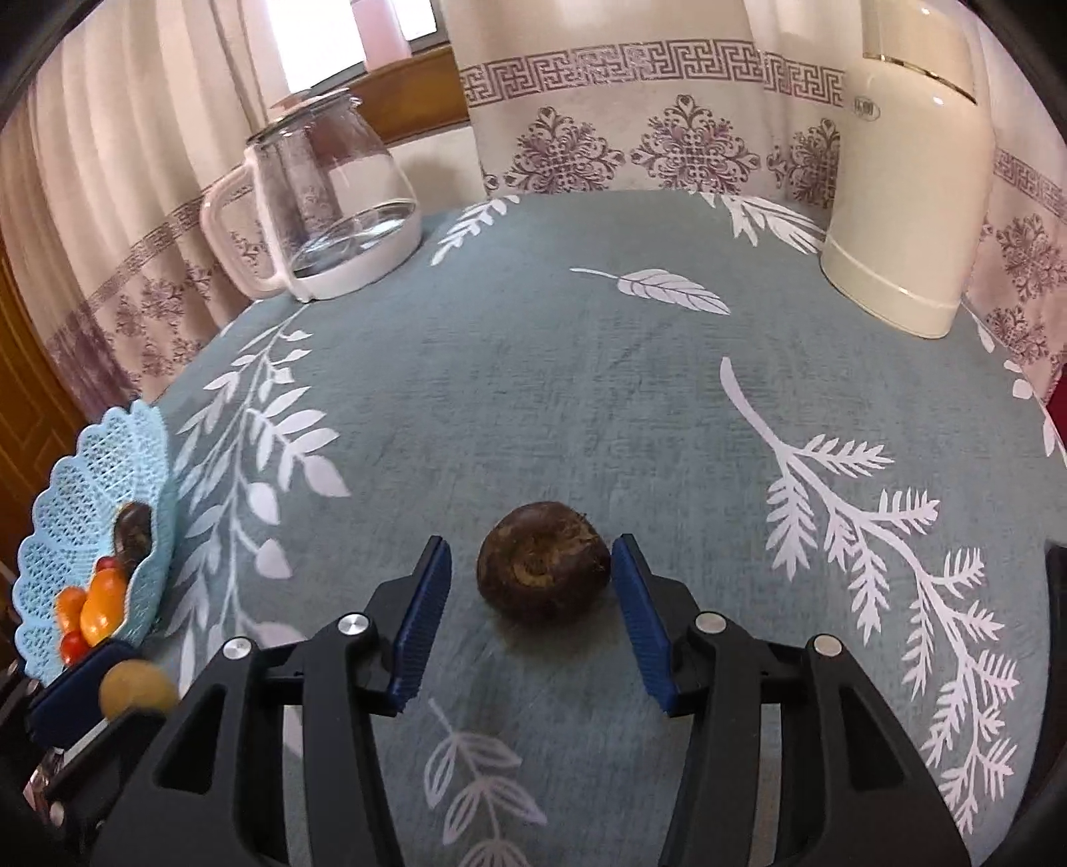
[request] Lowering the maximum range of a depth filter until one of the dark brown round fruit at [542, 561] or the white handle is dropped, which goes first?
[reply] the white handle
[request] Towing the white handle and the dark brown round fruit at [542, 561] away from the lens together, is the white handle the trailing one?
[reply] no
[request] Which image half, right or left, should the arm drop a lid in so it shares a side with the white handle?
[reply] left
